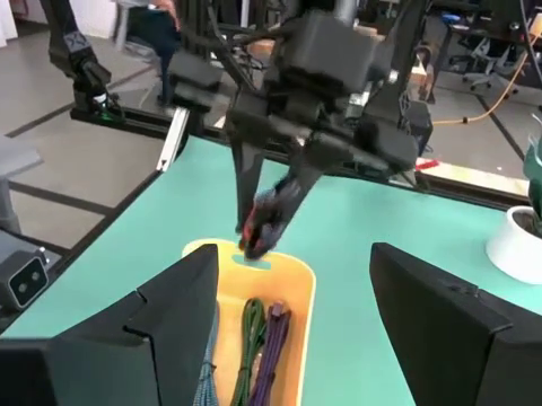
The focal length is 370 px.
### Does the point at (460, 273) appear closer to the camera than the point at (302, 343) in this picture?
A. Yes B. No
B. No

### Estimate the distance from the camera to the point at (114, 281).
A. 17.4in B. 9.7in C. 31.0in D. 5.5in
A. 17.4in

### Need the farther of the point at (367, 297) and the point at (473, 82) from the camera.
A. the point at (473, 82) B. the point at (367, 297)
A. the point at (473, 82)

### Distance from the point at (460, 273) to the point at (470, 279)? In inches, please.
0.6in

